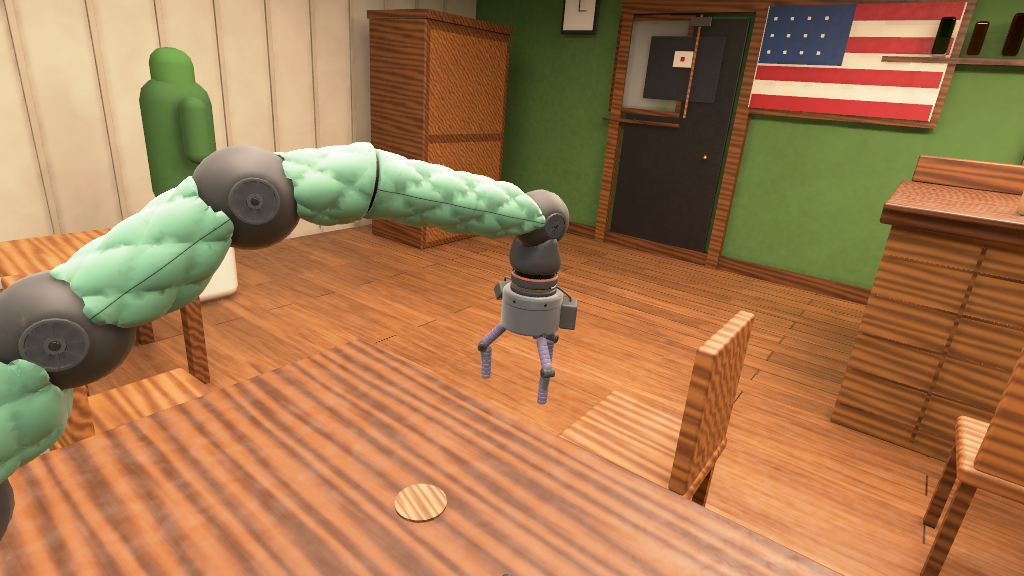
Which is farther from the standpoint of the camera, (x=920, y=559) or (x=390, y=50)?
(x=390, y=50)

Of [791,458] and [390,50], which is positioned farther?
[390,50]

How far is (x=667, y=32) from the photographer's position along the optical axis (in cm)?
523.2

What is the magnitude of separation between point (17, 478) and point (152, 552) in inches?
15.01

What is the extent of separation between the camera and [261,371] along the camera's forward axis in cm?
296.3

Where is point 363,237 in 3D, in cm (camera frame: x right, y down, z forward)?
(-152.2, -51.8, 561.0)

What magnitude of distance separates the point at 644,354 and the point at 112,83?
4.20 metres

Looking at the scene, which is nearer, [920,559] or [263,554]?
[263,554]

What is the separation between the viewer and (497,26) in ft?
17.48

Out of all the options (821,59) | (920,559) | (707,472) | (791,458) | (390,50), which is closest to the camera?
(707,472)

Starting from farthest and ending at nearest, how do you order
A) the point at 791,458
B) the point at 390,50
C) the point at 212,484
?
the point at 390,50, the point at 791,458, the point at 212,484

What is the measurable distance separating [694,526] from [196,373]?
257.2 cm

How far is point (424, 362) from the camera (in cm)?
319.4

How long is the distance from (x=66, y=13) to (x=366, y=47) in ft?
8.11

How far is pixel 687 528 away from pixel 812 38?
4784mm

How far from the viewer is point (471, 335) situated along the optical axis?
11.774 feet

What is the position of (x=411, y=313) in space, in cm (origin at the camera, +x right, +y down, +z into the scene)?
(-70.8, 18.0, 385.7)

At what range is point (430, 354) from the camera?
329.4cm

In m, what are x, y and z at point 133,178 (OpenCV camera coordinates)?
(-2.899, -0.839, 4.191)

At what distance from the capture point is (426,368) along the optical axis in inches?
123.18

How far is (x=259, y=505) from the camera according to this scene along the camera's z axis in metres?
1.03

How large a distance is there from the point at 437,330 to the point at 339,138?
2.91m

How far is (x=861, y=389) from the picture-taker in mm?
2775
